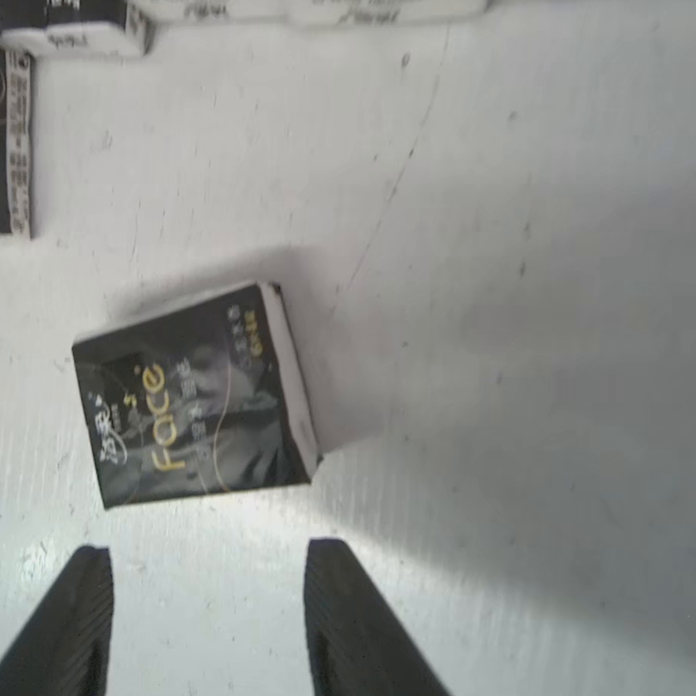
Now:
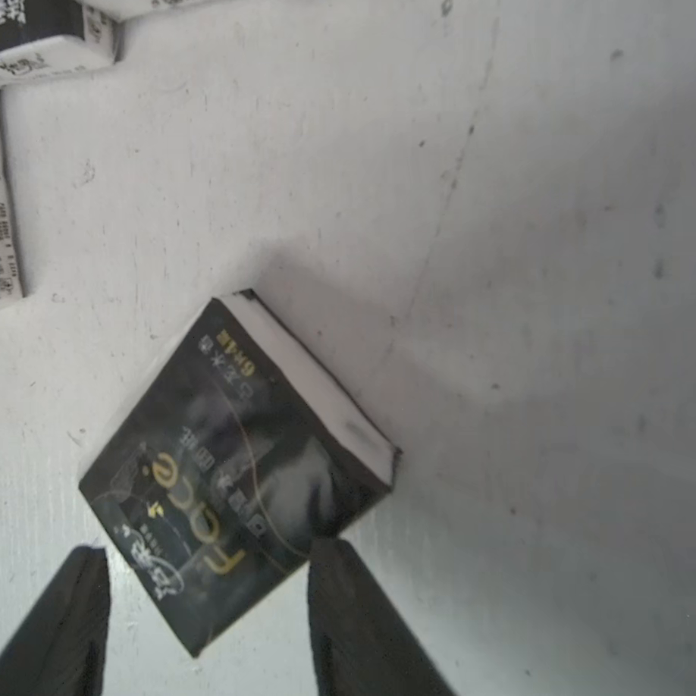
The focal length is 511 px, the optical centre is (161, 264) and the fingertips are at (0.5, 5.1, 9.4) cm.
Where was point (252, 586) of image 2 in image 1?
[178, 487]
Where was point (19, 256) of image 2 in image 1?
[32, 203]
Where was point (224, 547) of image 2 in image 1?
[171, 453]
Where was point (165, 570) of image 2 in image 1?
[116, 444]
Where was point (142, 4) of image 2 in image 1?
[176, 13]
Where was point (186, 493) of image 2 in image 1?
[161, 403]
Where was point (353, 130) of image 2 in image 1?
[327, 139]
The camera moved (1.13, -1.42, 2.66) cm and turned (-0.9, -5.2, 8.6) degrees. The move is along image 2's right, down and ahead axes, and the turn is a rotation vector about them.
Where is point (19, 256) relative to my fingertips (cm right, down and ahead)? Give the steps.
Same point in image 1: (32, 203)
Lens distortion: small
With the camera's turn undone = (32, 203) rotated by (0.9, 5.2, -8.6) degrees = (72, 212)
Disparity in x = 72 - 19 = 53 px
Pixels from centre = 72 - 161 = -89 px
Depth = (focal length · move right - pixels from centre · move ahead) / disparity = (511 · 1.13 - (-89) · 2.66) / 53 = (577.43 - (-236.74)) / 53 = 814.17 / 53 = 15.4 cm
Right of the camera = (x - centre x) · depth / focal length = (19 - 161) · 15.4 / 511 = -4.3 cm
Down from the camera = (y - centre y) · depth / focal length = (256 - 264) · 15.4 / 511 = -0.2 cm
From the fingertips = (right, down, depth) - fingertips = (-4.3, -0.2, 15.4) - (0.5, 5.1, 9.4) = (-4.8, -5.3, 6.0) cm
Between the fingers? no
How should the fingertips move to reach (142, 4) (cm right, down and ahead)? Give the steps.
Same point in image 1: (176, 13)
Lens distortion: small
With the camera's turn undone = (176, 13) rotated by (0.9, 5.2, -8.6) degrees = (184, -1)
Disparity in x = 184 - 142 = 42 px
Pixels from centre = 184 - 161 = 23 px
Depth = (focal length · move right - pixels from centre · move ahead) / disparity = (511 · 1.13 - 23 · 2.66) / 42 = (577.43 - 61.18) / 42 = 516.25 / 42 = 12.3 cm
Right of the camera ≈ -0.4 cm
Down from the camera ≈ -5.9 cm
From the fingertips = (right, down, depth) - fingertips = (-0.4, -5.9, 12.3) - (0.5, 5.1, 9.4) = (-0.9, -11.0, 2.9) cm
Between the fingers? no
